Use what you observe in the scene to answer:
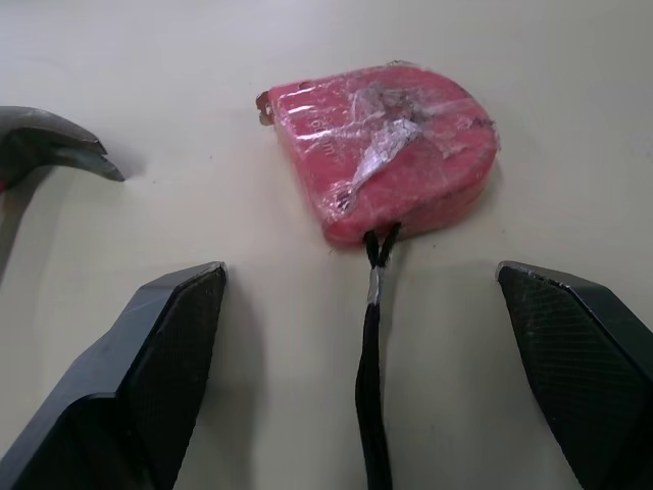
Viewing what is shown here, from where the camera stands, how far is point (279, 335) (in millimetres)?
95

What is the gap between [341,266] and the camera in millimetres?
103

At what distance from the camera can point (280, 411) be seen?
3.33 inches

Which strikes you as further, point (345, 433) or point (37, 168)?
point (37, 168)

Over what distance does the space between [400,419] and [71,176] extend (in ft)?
0.40

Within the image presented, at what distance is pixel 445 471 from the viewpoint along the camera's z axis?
0.08m

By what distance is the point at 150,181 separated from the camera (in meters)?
0.12

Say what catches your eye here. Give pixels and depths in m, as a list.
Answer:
- red tape measure [394, 142]: 0.106 m

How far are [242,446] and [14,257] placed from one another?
3.34 inches

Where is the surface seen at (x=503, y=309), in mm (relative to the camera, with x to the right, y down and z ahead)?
(42, 16, 96)

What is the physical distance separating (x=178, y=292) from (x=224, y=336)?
0.079 ft

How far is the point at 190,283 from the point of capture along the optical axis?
82 mm

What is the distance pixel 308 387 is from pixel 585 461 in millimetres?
53

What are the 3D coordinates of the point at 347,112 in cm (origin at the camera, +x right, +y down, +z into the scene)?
(0.5, -3.7, 11.3)

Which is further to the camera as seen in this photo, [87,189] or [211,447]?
[87,189]

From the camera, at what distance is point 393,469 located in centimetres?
7.8

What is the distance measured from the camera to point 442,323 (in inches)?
3.73
